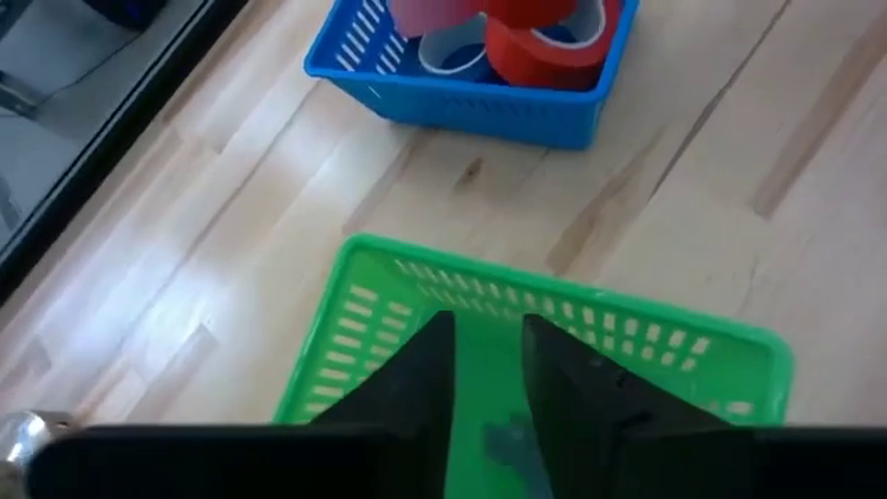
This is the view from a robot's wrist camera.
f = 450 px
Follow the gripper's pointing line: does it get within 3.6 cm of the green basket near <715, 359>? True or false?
false
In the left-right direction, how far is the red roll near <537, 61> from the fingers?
3 cm to the right
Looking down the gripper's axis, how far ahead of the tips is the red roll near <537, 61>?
approximately 12 cm
